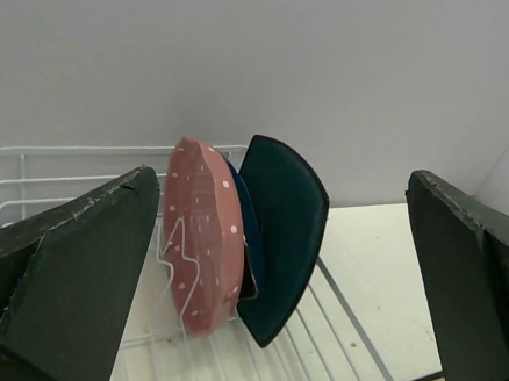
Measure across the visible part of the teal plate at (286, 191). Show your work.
Physical size: about 17.8 cm
Opposite edges: (281, 328), (284, 144)
Size in pixels = sqrt((284 - 281)^2 + (328 - 144)^2) = 184 px
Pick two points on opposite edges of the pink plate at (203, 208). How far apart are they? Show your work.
Physical size: about 17.1 cm
Opposite edges: (196, 141), (211, 331)
Size in pixels = sqrt((211 - 196)^2 + (331 - 141)^2) = 191 px
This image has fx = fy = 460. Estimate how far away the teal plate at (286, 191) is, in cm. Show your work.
Distance from the camera = focal length * physical size / size in pixels = 460 * 17.8 / 184 = 44.5 cm
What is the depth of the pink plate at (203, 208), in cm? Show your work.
Distance from the camera = focal length * physical size / size in pixels = 460 * 17.1 / 191 = 41.2 cm
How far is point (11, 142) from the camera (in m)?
0.470
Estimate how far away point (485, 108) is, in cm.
74.4
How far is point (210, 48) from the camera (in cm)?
49.6
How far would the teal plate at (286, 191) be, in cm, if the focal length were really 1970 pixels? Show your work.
Distance from the camera = focal length * physical size / size in pixels = 1970 * 17.8 / 184 = 190.6 cm
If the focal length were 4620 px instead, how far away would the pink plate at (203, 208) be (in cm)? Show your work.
Distance from the camera = focal length * physical size / size in pixels = 4620 * 17.1 / 191 = 413.6 cm
